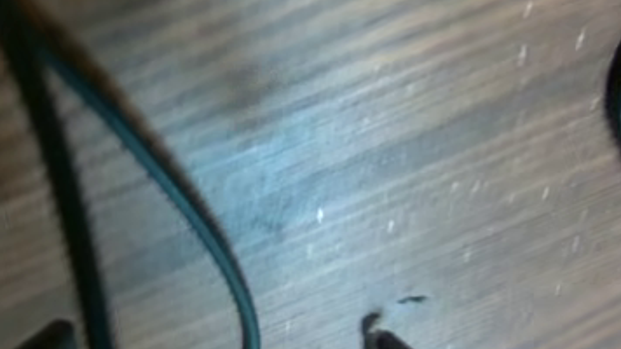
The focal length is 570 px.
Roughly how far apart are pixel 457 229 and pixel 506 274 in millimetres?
30

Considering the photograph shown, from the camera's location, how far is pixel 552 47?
123 millimetres

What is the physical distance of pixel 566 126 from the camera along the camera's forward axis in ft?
0.46

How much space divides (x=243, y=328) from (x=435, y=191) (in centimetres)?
5.9

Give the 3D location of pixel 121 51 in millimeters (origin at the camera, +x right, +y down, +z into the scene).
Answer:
(-32, -21, 92)

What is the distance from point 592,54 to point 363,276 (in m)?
0.07

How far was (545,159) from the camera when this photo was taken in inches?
5.67

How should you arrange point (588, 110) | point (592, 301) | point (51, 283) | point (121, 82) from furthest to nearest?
1. point (592, 301)
2. point (588, 110)
3. point (51, 283)
4. point (121, 82)

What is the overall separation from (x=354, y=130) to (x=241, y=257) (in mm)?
40

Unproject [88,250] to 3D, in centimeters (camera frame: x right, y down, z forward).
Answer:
(-4.7, 1.6, 11.6)

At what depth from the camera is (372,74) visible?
0.369 feet

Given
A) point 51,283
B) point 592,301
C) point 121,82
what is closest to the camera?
point 121,82

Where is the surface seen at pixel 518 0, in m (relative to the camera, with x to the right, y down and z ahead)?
(0.039, -0.033, 0.113)

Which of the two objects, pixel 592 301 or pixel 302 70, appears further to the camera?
pixel 592 301

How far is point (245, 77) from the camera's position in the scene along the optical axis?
10.3 centimetres

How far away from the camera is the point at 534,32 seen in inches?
4.69

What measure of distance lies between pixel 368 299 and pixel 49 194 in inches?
3.49

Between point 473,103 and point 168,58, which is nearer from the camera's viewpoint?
point 168,58

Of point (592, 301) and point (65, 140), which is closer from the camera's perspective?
point (65, 140)

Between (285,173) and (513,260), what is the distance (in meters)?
0.08

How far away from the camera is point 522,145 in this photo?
0.14m

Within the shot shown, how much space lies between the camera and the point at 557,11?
0.12 m

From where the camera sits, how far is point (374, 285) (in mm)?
153
